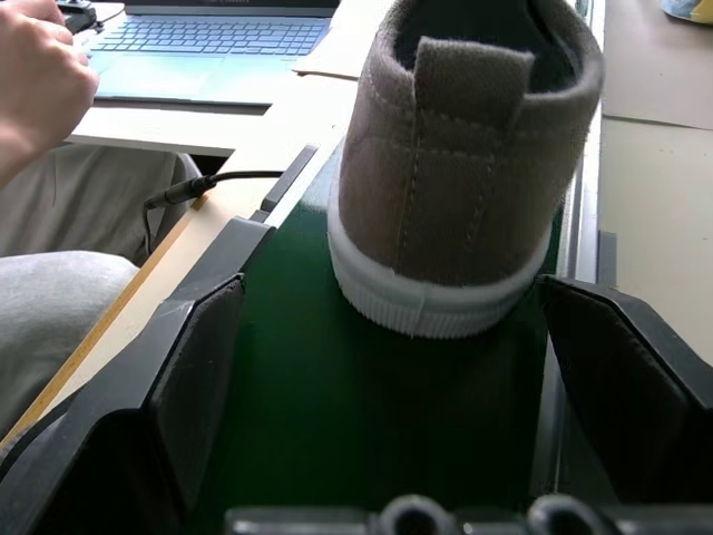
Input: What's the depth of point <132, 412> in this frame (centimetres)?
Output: 5.7
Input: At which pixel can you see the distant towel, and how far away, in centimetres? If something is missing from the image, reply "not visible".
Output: not visible
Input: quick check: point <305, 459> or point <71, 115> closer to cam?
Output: point <305, 459>
